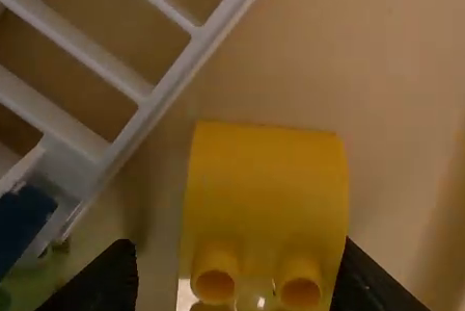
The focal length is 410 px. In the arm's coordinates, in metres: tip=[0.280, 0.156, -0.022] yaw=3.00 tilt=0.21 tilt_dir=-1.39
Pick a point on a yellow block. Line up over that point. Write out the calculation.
Yellow block: at (269, 182)
Going straight down, the gripper lands at: (231, 259)
Error right in the image ≈ 0.009 m
Error up in the image ≈ 0.024 m
Image right, in the arm's axes = (cos(yaw), sin(yaw)) = (cos(3.00), sin(3.00)) = (-0.990, 0.141)
Image up, in the arm's axes = (-sin(yaw), cos(yaw)) = (-0.141, -0.990)
Move = error right × image right + error up × image up = 0.009 × (-0.990, 0.141) + 0.024 × (-0.141, -0.990) = (-0.012, -0.022) m
Target = tip + move = (0.280, 0.156) + (-0.012, -0.022) = (0.268, 0.134) m
Distance to move = √((-0.012)² + (-0.022)²) = 0.025 m
Already lined up (within 0.02 m)? 0.025 ≥ 0.02, so no
